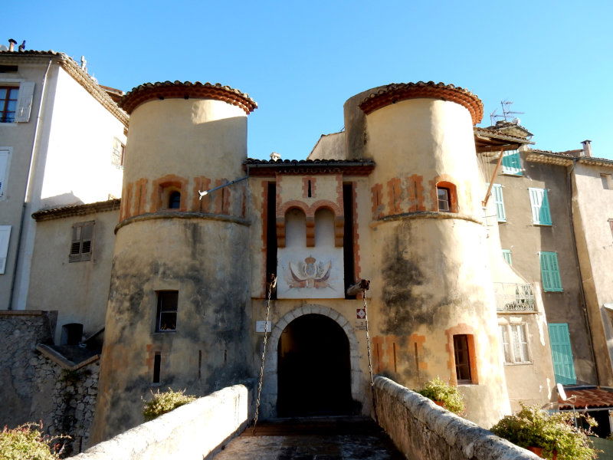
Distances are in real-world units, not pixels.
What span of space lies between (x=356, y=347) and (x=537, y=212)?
35.3ft

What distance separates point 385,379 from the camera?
11.9m

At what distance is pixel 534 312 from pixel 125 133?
21.3m

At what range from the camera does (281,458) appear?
8289 millimetres

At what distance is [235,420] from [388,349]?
16.8 feet

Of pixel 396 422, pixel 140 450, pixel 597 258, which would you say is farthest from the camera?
pixel 597 258

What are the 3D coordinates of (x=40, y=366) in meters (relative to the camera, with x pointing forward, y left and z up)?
(15.09, 8.68, -4.43)

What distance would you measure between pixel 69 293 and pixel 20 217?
3.93 metres

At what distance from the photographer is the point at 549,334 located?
17.8m

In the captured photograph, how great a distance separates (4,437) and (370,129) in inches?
514

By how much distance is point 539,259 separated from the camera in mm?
18828

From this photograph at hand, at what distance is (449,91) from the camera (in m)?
14.9

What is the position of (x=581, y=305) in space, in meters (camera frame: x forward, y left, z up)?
(19.00, -11.27, -3.10)

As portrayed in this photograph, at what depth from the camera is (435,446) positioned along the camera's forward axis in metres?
6.45

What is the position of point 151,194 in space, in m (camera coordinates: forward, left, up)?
(14.02, 4.70, 1.08)

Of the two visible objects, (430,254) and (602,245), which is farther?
(602,245)

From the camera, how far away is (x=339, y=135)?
22266 mm

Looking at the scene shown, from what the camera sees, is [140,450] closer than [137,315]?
Yes

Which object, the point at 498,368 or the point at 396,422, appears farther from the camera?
the point at 498,368

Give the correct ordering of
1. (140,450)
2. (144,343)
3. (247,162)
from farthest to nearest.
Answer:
(247,162)
(144,343)
(140,450)

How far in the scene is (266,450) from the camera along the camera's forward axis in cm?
894

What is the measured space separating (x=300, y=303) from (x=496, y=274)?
779 cm

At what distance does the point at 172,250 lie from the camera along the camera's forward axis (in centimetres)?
1342
